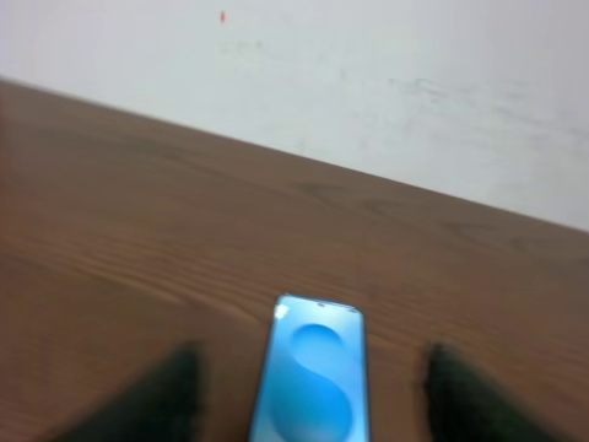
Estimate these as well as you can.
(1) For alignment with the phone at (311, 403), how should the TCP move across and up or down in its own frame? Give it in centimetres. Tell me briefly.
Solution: It's 0.3 centimetres to the left and 15.1 centimetres down.
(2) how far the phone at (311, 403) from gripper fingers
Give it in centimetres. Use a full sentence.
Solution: The straight-line distance between the gripper tips and the phone at (311, 403) is 18.8 centimetres.
